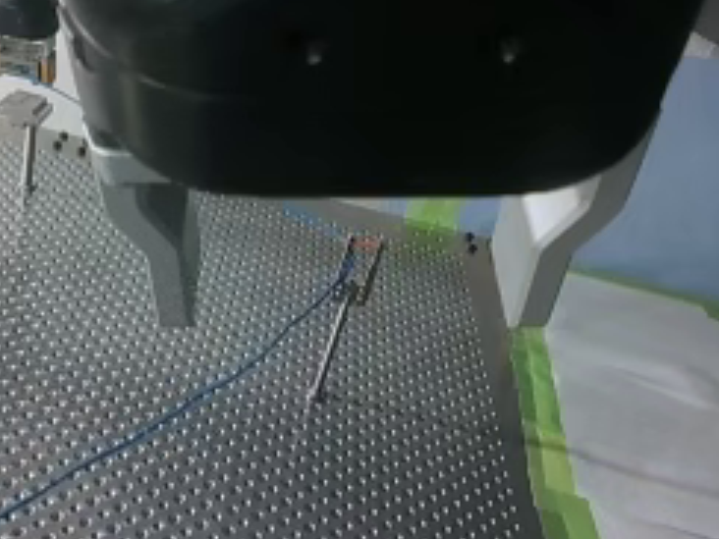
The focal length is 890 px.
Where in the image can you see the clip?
(360, 254)

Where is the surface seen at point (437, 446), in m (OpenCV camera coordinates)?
(0.068, 0.156, 0.796)

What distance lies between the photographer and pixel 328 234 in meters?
1.068

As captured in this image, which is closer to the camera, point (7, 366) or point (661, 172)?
point (7, 366)

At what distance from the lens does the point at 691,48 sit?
1.667 meters

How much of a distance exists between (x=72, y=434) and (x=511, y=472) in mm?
376

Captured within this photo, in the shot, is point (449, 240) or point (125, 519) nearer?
point (125, 519)

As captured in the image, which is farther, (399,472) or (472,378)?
(472,378)

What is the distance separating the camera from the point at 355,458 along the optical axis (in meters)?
0.751

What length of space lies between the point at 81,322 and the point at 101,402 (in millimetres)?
108

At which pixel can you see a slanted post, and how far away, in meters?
(331, 343), 0.776 meters

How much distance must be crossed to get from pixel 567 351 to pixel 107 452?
543 mm

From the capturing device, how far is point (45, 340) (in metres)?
0.759

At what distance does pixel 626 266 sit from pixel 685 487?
0.488 metres

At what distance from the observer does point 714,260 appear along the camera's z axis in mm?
1315

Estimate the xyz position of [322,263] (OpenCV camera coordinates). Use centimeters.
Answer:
(-4.1, -0.7, 100.7)

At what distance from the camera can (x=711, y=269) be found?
1306 mm

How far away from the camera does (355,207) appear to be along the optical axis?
1.148 meters

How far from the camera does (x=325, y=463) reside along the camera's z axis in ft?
2.407
